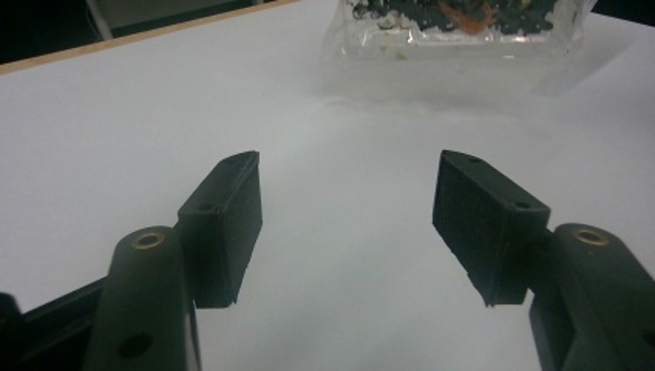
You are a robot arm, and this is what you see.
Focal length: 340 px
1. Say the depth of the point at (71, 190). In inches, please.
Around 8.5 in.
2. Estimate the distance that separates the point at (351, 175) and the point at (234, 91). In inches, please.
About 5.9 in.
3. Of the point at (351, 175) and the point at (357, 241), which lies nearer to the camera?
Pretty sure it's the point at (357, 241).
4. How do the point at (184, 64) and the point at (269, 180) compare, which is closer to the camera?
The point at (269, 180) is closer to the camera.
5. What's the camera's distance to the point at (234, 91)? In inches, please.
Estimated at 12.2 in.
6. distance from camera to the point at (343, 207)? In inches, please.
I'd say 8.4 in.
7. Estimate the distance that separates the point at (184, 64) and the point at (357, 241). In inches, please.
Just about 10.8 in.
